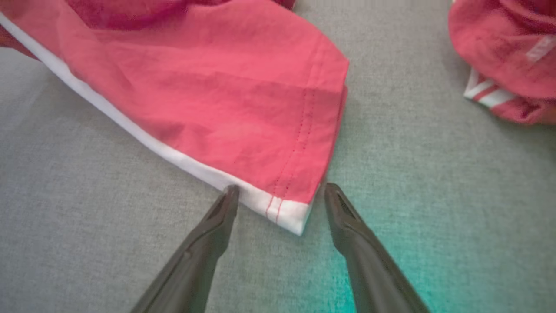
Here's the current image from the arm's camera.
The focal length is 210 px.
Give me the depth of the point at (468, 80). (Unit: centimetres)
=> Roughly 12.0 centimetres
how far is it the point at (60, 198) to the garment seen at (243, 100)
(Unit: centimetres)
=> Roughly 12.6 centimetres
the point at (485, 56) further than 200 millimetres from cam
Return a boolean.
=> False
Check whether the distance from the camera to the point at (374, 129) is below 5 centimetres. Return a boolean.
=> False
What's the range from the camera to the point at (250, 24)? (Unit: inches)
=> Roughly 5.0 inches
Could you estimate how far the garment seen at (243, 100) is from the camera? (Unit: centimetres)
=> Roughly 12.1 centimetres
